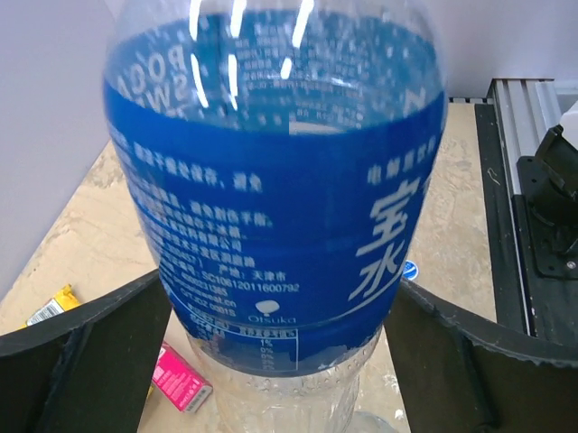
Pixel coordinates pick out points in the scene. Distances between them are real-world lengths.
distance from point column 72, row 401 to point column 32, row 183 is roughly 63.7 cm
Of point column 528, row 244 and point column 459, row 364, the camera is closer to point column 459, row 364.
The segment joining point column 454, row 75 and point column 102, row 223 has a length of 68.8 cm.
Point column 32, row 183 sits 57.7 cm from the camera.
